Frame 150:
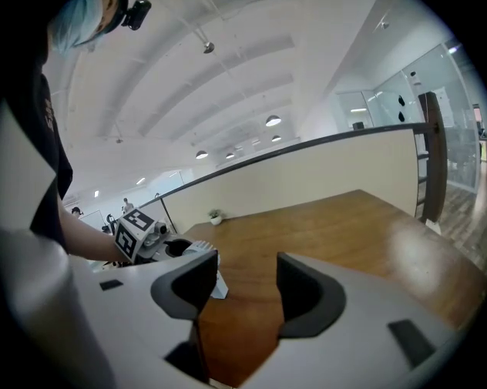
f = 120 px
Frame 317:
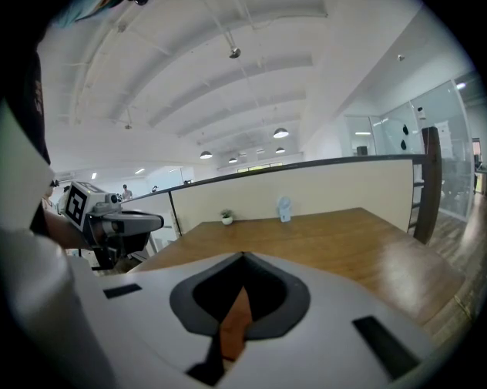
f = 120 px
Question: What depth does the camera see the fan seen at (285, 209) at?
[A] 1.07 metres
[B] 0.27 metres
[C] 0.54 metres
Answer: C

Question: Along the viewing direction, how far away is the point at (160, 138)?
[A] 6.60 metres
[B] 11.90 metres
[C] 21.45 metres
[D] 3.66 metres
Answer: D

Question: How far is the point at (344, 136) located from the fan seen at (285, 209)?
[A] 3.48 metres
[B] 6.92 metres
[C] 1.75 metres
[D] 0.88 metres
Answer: A

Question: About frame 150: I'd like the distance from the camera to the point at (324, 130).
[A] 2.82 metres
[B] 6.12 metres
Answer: A

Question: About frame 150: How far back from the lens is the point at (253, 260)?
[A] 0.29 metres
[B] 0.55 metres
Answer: A

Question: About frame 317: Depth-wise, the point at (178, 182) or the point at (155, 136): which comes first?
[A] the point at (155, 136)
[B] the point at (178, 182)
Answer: A

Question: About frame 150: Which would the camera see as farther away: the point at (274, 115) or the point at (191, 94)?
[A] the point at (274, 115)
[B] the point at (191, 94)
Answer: A

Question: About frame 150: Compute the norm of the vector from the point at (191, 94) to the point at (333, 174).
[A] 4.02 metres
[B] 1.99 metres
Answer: A

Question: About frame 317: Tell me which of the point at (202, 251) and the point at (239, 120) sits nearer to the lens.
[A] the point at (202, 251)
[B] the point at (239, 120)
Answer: A

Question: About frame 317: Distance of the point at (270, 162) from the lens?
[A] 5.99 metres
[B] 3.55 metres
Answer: A

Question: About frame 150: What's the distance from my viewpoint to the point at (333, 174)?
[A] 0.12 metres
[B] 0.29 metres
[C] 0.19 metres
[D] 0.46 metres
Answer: D

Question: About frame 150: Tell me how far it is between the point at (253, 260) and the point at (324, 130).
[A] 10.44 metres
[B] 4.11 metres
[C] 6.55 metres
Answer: B

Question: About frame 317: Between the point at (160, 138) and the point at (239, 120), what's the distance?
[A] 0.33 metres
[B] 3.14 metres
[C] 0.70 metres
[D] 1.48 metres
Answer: B

